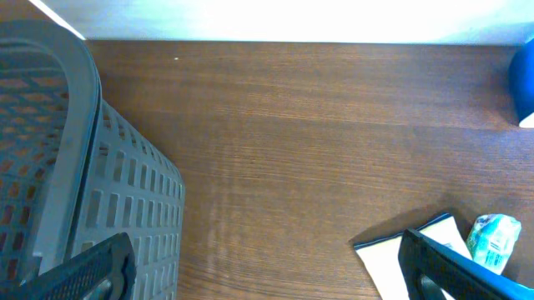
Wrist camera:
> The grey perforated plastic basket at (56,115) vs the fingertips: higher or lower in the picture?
The grey perforated plastic basket at (56,115) is higher in the picture.
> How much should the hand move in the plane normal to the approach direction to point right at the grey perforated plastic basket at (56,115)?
Shift 282 mm to the left and 43 mm down.
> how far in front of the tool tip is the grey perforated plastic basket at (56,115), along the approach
270 mm.
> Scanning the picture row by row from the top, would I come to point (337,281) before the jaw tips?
No.
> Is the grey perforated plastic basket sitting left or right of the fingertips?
Left, no doubt.
